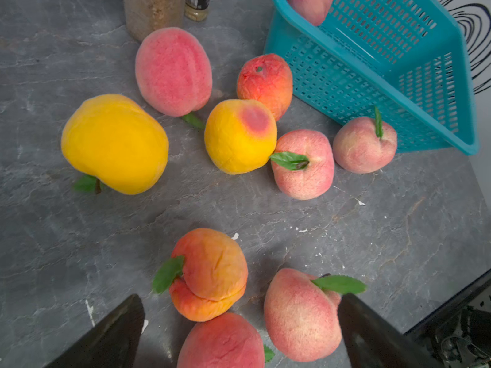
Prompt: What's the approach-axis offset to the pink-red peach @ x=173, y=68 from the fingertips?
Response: 5.6 inches

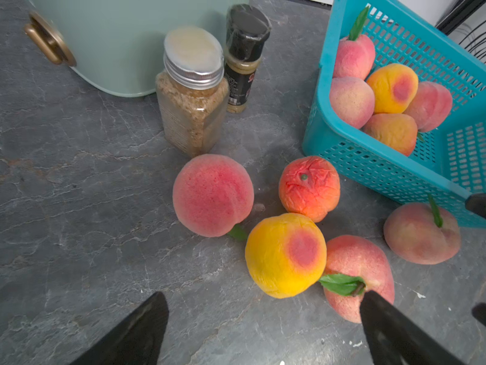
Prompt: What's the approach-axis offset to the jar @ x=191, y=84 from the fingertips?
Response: 4.0 inches

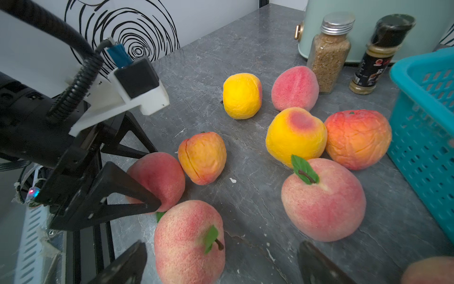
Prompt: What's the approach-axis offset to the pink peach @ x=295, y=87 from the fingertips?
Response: 7.6 inches

